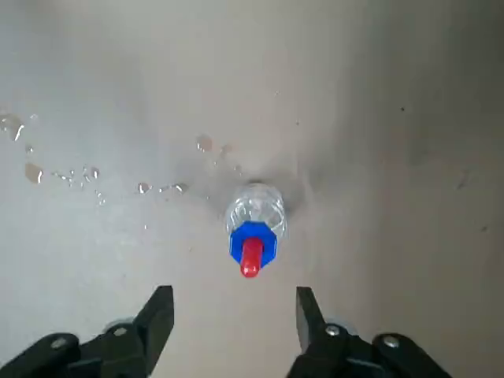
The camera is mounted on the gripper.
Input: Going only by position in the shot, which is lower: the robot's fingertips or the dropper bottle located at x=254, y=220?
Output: the robot's fingertips
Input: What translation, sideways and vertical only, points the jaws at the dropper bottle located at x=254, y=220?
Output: 1.0 cm right; 2.0 cm up
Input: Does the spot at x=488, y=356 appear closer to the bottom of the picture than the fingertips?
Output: yes
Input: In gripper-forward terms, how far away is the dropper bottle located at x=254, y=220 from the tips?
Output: 9.1 cm
